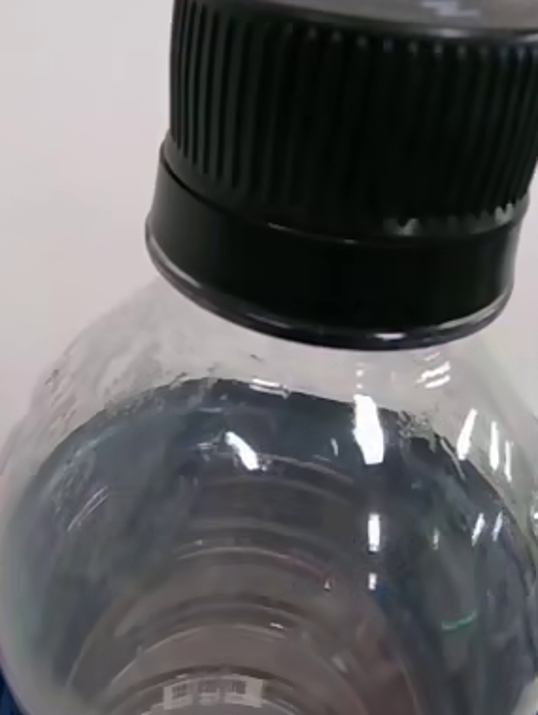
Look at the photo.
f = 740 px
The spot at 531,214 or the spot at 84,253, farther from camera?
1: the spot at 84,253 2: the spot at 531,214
2: the spot at 531,214
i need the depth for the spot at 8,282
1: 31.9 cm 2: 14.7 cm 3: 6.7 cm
1: 31.9 cm
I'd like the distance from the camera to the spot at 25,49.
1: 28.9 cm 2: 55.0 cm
1: 28.9 cm
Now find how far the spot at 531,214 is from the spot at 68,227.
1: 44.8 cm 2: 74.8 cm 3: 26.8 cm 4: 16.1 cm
3: 26.8 cm
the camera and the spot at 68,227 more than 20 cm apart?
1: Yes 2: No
1: Yes
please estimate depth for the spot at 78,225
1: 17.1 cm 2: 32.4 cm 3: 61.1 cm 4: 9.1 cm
2: 32.4 cm
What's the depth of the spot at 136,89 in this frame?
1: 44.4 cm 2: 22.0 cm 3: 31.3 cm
3: 31.3 cm
